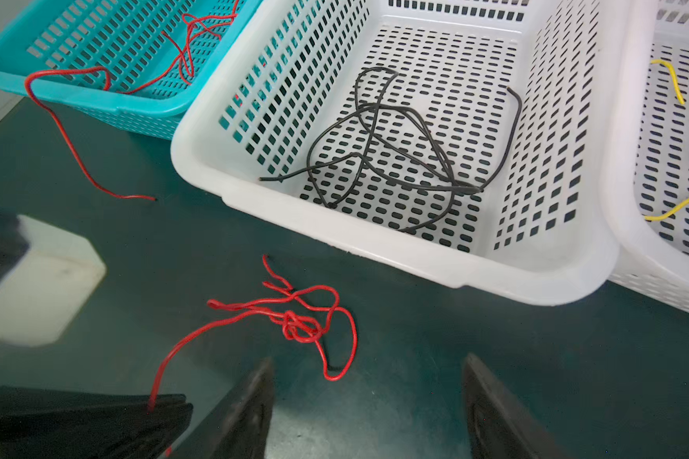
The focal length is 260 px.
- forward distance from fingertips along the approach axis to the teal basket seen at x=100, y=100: 16.0cm
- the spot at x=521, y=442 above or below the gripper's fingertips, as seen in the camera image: below
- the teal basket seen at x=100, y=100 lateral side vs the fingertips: left
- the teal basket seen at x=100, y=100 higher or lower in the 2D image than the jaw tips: higher
